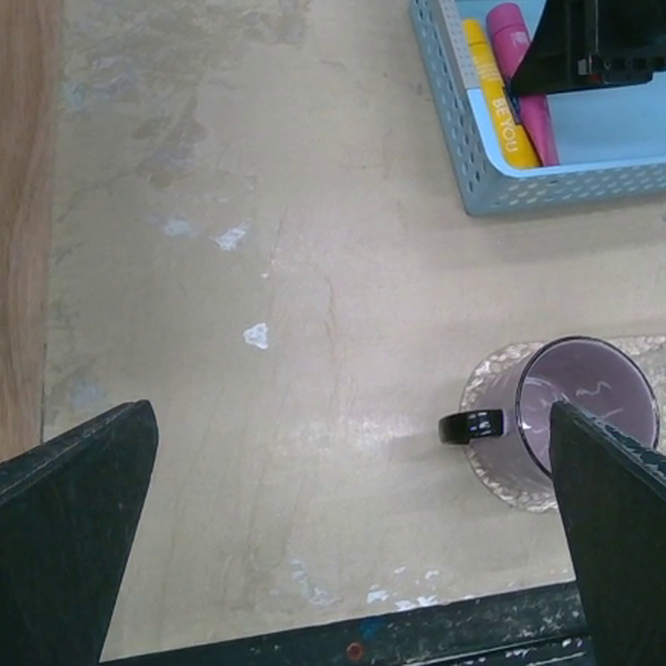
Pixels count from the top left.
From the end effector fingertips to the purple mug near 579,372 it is 28.3 centimetres.
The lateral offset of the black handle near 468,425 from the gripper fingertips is 5.4 centimetres to the right.
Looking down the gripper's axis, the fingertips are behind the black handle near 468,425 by 11.3 centimetres.
